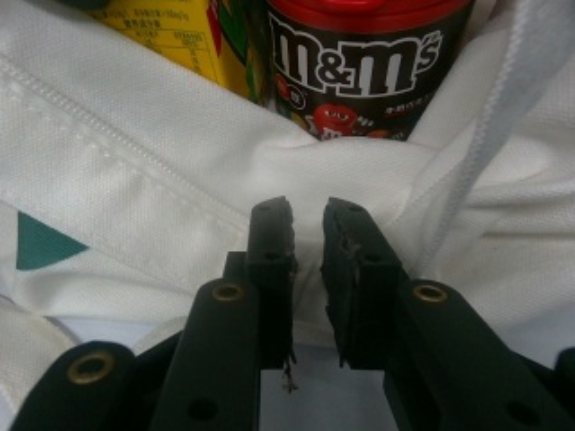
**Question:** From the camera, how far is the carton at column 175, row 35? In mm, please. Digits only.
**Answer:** 107

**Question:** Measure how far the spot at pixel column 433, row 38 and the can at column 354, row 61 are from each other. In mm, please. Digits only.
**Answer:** 21

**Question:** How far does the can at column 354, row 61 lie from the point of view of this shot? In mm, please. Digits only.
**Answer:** 110

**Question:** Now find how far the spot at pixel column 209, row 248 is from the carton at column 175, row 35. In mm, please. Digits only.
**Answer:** 60

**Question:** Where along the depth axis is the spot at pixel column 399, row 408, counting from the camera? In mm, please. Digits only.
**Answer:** 69

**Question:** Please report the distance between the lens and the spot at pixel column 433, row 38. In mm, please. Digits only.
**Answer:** 107

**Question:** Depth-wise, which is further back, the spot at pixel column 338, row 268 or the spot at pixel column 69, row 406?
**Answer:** spot at pixel column 338, row 268

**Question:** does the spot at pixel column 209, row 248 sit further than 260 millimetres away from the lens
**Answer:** No

